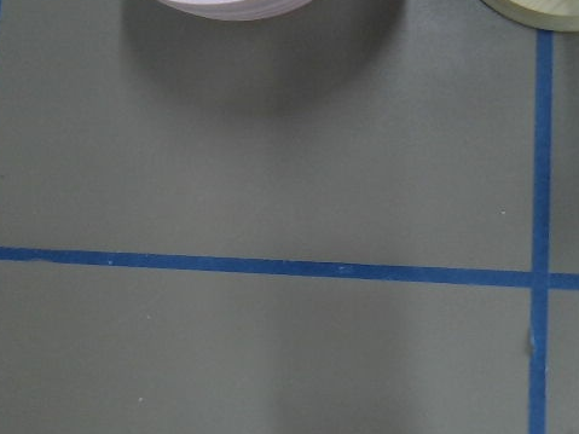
does the spot at pixel column 7, row 204 exceed 80 cm in distance from the camera
No.

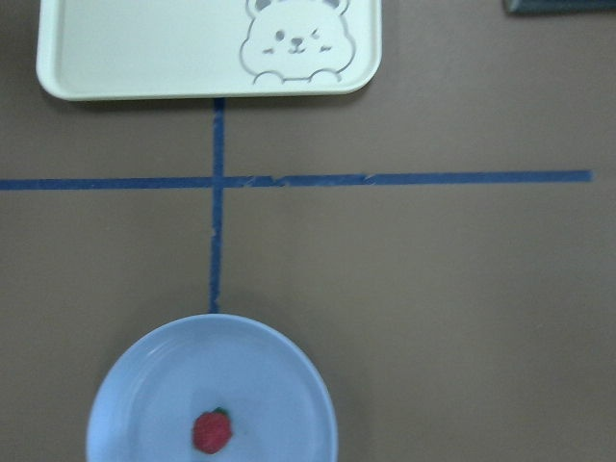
does the spot at pixel column 476, row 434 exceed 60 cm in distance from the camera
No.

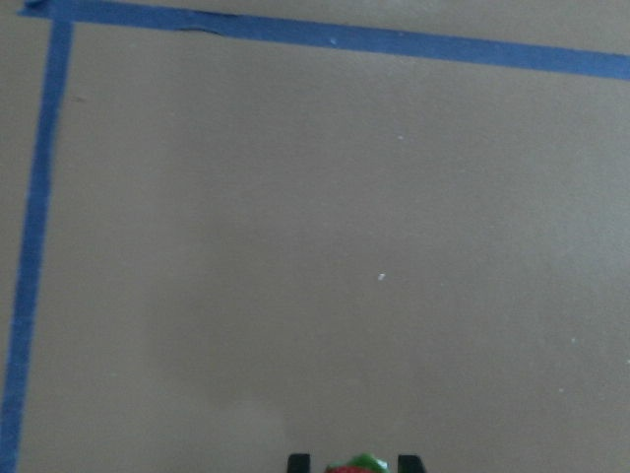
does the spot at pixel column 375, row 111 exceed 8 cm in distance from the camera
Yes.

